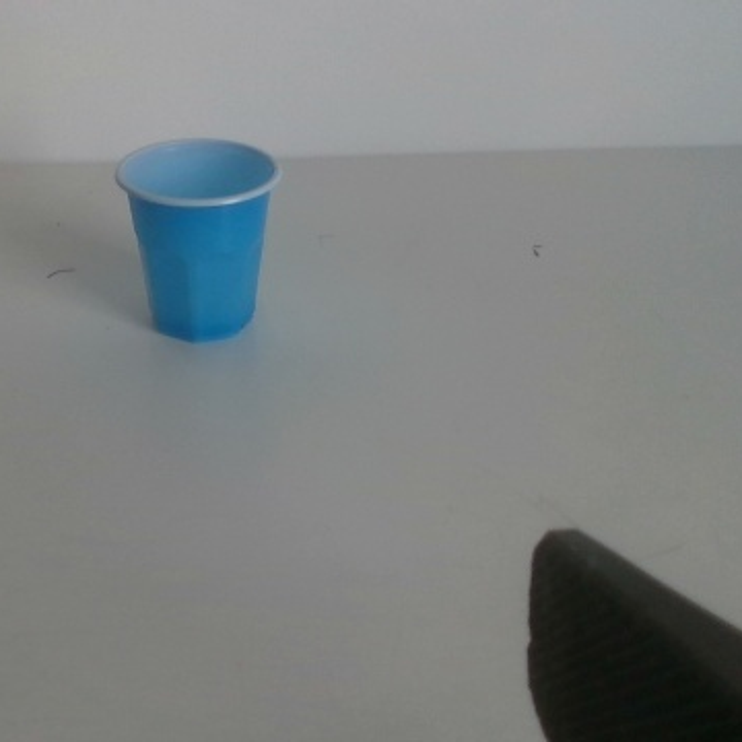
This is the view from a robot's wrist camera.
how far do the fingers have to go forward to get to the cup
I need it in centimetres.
35 cm
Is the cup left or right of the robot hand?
left
